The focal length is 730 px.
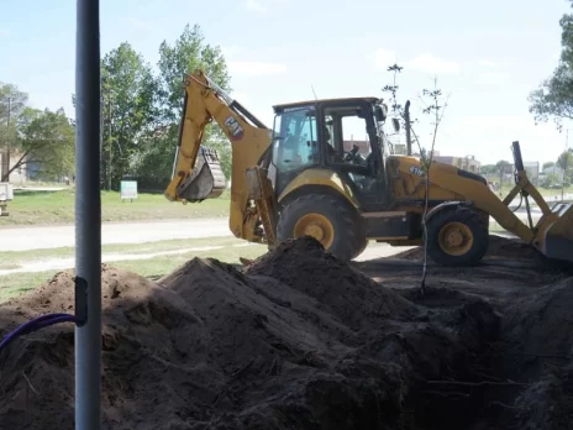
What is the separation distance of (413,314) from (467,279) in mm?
4806

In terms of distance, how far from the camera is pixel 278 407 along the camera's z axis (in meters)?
5.53

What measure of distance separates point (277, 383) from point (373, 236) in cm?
958

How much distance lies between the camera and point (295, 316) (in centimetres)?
806

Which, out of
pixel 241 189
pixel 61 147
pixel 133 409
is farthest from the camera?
pixel 61 147

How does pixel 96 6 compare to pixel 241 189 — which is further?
pixel 241 189

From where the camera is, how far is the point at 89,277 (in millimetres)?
2737

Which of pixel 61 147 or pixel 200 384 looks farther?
pixel 61 147

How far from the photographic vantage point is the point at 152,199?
46641 millimetres

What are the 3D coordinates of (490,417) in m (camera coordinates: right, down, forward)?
(2.09, 2.07, 7.50)

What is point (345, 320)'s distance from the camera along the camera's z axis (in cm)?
902

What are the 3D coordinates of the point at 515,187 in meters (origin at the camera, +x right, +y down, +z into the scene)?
(5.06, -0.61, 16.22)

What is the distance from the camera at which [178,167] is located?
15.6 metres

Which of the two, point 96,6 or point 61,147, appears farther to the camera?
point 61,147

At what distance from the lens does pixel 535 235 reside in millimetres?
15626

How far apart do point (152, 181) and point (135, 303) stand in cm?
4879

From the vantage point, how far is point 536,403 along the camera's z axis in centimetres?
658

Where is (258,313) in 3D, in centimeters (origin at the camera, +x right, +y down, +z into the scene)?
(-27, 97, 712)

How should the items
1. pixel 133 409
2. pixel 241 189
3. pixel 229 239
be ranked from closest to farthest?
pixel 133 409 < pixel 241 189 < pixel 229 239

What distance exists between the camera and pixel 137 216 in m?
36.2

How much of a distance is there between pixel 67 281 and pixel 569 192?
262 ft

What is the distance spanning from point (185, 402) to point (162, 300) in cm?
138

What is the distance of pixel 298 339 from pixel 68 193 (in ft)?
124
